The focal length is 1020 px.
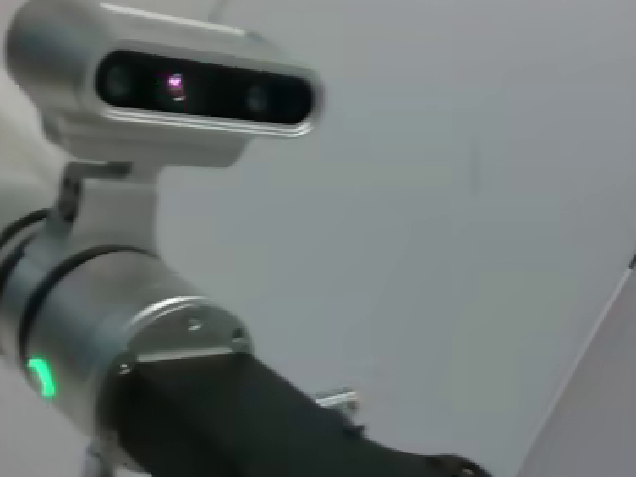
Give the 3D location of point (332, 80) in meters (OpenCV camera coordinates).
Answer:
(0.011, -0.121, 0.789)

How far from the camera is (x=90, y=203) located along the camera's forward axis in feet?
1.04

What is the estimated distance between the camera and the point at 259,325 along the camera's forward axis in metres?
0.79

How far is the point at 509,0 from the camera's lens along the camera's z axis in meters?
0.83

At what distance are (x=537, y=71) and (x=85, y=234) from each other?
588mm

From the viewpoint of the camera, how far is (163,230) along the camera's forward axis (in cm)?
76.0

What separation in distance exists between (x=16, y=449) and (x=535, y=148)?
18.29 inches

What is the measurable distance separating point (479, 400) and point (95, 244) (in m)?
0.57

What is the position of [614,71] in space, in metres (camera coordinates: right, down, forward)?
(0.247, -0.138, 0.852)

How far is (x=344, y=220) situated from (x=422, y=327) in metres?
0.11

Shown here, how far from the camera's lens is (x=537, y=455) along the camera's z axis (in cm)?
83.7

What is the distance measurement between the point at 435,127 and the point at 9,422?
39.0 centimetres

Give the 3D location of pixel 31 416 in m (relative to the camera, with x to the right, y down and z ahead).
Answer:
(-0.206, 0.129, 0.744)

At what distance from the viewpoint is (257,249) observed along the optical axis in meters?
0.78

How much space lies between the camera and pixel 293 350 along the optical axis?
795mm

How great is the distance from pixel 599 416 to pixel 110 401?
58.3 centimetres

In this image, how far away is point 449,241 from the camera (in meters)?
0.82

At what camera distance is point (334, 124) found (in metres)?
0.79
